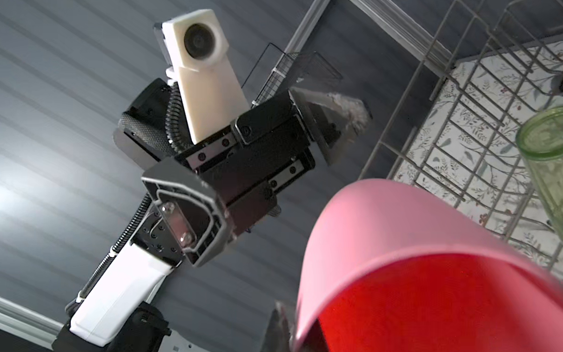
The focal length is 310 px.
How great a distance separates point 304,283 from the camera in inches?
3.81

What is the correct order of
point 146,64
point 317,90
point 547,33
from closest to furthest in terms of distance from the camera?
point 317,90
point 547,33
point 146,64

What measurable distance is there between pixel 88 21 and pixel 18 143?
0.286 m

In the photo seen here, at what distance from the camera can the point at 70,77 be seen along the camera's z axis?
26.84 inches

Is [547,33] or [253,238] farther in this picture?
[253,238]

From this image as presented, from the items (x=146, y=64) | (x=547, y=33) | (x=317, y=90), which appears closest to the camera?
(x=317, y=90)

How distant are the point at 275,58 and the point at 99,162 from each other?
462mm

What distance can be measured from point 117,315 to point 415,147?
26.48 inches

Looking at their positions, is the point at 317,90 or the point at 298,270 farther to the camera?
the point at 298,270

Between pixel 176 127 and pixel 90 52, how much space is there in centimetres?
56.1

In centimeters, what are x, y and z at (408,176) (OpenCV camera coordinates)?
(29.9, 0.0, 72.4)

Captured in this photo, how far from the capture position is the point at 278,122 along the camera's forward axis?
238mm

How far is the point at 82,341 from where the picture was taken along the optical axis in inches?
16.85

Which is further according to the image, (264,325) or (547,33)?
(264,325)

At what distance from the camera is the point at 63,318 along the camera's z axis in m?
0.765

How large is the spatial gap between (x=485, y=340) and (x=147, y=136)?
0.268 meters

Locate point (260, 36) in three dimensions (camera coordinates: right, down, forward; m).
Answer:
(-0.049, -0.318, 0.736)

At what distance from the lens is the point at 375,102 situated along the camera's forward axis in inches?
32.24

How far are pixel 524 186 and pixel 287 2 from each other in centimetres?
61.0

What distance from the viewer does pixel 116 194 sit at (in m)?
0.738

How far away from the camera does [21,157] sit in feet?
2.271

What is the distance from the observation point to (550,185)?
0.907 feet

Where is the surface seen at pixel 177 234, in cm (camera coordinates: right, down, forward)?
(-6.4, 3.3, 19.9)
